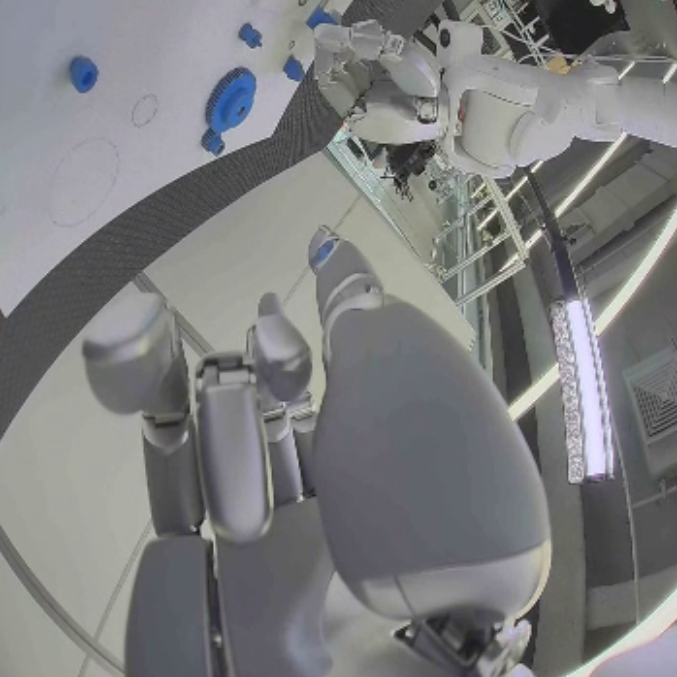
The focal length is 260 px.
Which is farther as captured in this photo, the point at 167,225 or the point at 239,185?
the point at 239,185

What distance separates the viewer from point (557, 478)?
63.64 inches

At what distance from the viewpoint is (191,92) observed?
170 mm

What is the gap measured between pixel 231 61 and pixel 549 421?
8.981ft

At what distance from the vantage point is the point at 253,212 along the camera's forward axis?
103.5 centimetres

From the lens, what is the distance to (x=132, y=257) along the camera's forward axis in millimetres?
270

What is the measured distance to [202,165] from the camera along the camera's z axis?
28.5cm

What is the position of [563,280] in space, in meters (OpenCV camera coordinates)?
(0.599, -0.126, 0.539)

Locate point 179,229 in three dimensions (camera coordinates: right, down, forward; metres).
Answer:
(-0.242, -0.131, 0.347)

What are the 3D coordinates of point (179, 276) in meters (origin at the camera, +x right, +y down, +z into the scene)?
(-0.552, -0.171, 0.810)

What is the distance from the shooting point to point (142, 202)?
22.4 centimetres

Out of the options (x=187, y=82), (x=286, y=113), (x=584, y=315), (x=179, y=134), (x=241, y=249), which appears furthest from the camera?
(x=241, y=249)

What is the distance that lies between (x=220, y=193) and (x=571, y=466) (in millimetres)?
817

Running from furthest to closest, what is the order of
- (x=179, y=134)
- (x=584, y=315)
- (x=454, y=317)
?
(x=454, y=317), (x=584, y=315), (x=179, y=134)

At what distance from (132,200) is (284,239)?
0.953 meters

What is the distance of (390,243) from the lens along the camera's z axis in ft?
4.313

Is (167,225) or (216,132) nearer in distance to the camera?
(216,132)

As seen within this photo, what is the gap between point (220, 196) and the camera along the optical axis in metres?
0.400

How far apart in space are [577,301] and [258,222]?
114.2 cm

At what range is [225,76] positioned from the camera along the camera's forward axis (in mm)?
190

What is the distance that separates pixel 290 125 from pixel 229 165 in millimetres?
142

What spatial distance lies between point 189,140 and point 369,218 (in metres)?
1.191

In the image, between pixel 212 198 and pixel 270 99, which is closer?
pixel 270 99
